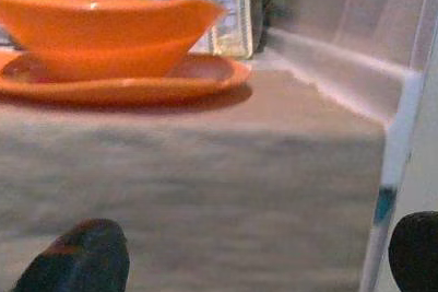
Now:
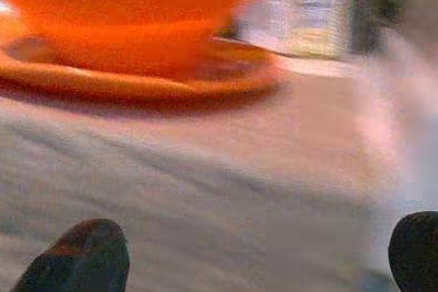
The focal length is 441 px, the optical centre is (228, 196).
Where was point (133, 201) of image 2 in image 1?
[212, 173]
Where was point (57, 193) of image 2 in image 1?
[143, 180]
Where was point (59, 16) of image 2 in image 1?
[96, 40]
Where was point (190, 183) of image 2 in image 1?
[259, 149]
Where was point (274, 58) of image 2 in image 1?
[230, 60]
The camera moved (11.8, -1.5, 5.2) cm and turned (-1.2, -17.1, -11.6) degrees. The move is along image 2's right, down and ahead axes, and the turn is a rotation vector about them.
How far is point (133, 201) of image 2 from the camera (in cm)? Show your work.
In image 1: (212, 173)
Lens distortion: small
With the camera's turn undone = (212, 173) rotated by (1.2, 17.1, 11.6) degrees = (352, 174)
Disparity in x = 352 - 133 = 219 px
Pixels from centre = 352 - 228 = 124 px
Depth = (focal length * move right - pixels from centre * move ahead) / disparity = (441 * 11.8 - 124 * 5.2) / 219 = (5203.8 - 644.8) / 219 = 4559 / 219 = 20.8 cm
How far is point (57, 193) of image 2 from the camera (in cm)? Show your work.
In image 1: (143, 180)
Lens distortion: small
With the camera's turn undone = (143, 180) rotated by (1.2, 17.1, 11.6) degrees = (281, 168)
Disparity in x = 281 - 57 = 224 px
Pixels from centre = 281 - 228 = 53 px
Depth = (focal length * move right - pixels from centre * move ahead) / disparity = (441 * 11.8 - 53 * 5.2) / 224 = (5203.8 - 275.6) / 224 = 4928.2 / 224 = 22.0 cm
